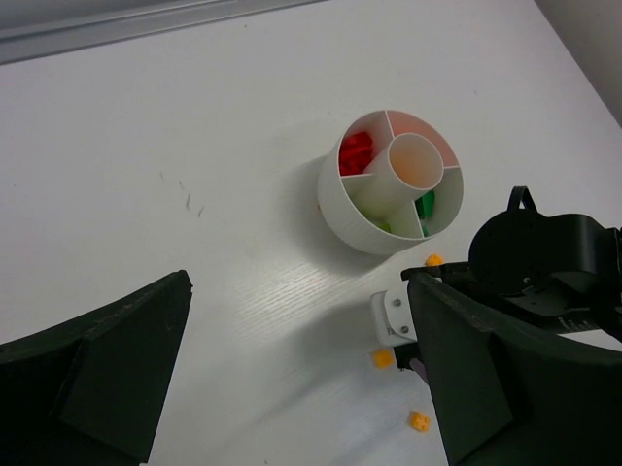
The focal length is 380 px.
Measured from the camera, the surface at [436, 331] is 12 cm away.
The range from the camera to the surface at [401, 185] is 36 cm.
The z-distance from the camera to the surface at [154, 75] is 44 cm.
The z-distance from the camera to the surface at [201, 179] is 43 cm.
The z-distance from the camera to the surface at [547, 421] is 6 cm.
